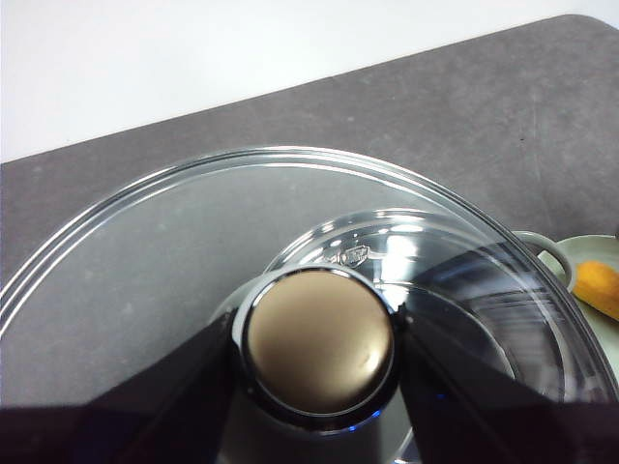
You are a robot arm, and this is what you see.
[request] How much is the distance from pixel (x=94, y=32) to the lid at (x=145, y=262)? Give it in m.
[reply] Around 0.530 metres.
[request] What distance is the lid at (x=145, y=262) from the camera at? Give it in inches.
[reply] Around 7.1 inches.
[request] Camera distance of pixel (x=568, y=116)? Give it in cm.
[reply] Around 66.8 centimetres.
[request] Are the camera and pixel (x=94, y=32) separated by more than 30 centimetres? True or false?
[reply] True.
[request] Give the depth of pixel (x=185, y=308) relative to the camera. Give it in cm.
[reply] Around 18.6 centimetres.
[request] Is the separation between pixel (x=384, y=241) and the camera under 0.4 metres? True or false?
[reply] True.
